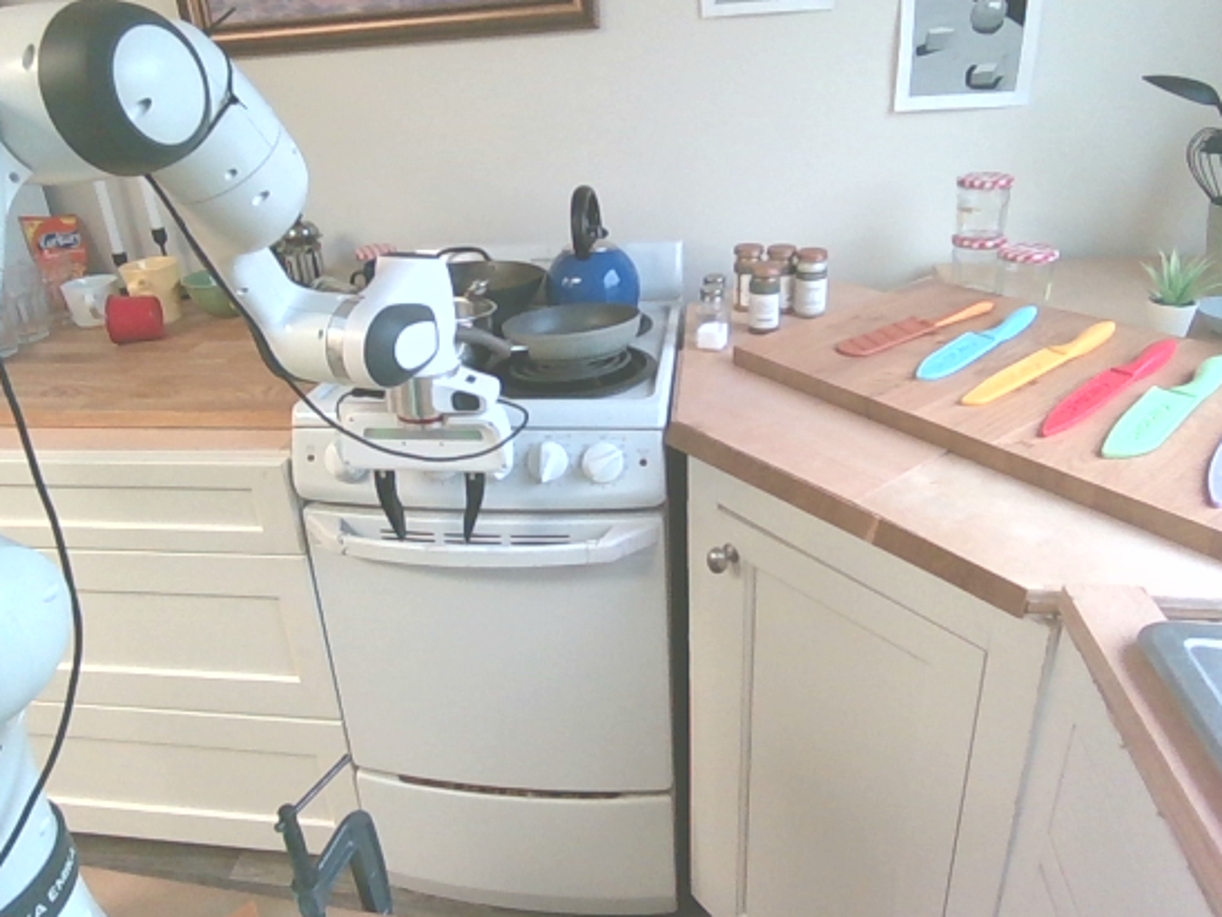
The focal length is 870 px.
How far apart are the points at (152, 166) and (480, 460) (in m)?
0.549
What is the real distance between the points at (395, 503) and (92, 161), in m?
0.602
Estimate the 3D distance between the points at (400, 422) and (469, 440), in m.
0.083
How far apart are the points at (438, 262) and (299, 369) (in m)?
0.185
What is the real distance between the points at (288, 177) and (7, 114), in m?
0.216
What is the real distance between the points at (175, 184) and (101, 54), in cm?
17.5
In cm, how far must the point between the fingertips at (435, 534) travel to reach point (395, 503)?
6.4
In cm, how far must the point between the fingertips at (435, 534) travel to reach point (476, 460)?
12.5
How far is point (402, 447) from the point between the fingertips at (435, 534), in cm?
12.7
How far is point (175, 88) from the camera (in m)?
0.520
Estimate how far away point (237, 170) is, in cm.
66.0
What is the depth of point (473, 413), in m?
0.980
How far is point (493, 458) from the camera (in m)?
1.005
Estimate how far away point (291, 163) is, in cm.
69.7
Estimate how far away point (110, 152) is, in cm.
51.1
